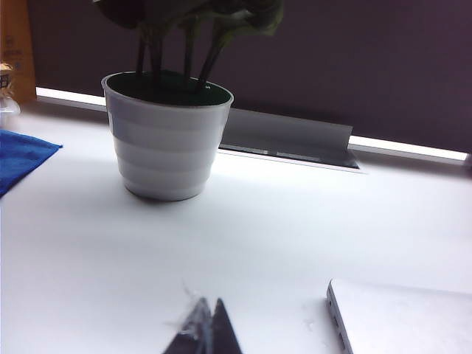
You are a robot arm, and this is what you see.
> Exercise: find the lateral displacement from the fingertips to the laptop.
12.5 centimetres right
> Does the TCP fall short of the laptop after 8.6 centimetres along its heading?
yes
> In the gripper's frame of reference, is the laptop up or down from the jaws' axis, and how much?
16.6 centimetres down
